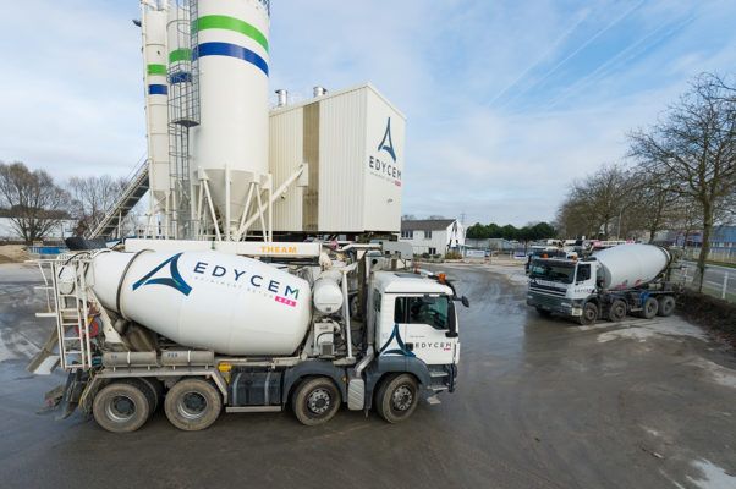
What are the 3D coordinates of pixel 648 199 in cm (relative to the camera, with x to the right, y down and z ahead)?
(1485, -236, 1691)

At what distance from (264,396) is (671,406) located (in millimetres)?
8226

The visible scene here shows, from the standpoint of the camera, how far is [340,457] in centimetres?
478

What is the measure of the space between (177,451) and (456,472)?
413 centimetres

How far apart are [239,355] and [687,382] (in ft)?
34.5

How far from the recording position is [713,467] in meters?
4.82

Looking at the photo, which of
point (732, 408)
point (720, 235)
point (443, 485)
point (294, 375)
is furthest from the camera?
point (720, 235)

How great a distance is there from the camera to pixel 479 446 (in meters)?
5.11

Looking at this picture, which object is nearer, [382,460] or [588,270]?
[382,460]

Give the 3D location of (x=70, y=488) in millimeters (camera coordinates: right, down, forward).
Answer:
(-3767, 3086, 4043)

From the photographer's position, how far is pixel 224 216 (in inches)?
467

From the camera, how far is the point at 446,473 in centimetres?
450

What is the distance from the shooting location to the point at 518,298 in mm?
18312

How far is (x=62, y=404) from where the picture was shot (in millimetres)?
5277

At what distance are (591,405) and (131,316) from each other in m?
9.01

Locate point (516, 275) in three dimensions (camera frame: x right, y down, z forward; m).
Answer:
(13.65, 2.86, 29.36)

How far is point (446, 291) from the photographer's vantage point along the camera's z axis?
573cm

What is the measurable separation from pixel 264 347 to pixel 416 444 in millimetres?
2957

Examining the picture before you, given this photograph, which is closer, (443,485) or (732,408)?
(443,485)

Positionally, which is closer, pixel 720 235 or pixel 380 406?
pixel 380 406

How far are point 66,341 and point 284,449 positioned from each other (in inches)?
167

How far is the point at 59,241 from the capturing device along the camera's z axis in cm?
4156

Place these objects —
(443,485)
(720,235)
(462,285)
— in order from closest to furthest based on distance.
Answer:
(443,485) → (462,285) → (720,235)
